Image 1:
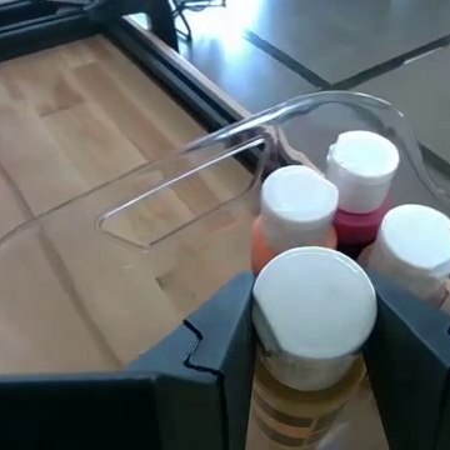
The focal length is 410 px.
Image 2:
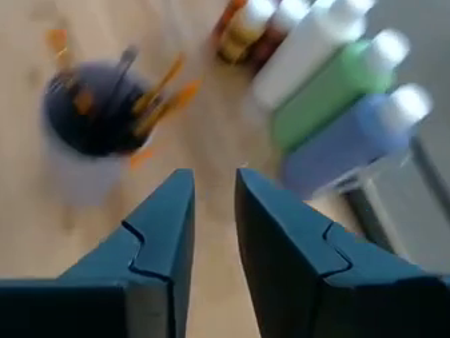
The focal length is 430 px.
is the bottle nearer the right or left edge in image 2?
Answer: Right
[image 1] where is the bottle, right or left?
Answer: Right
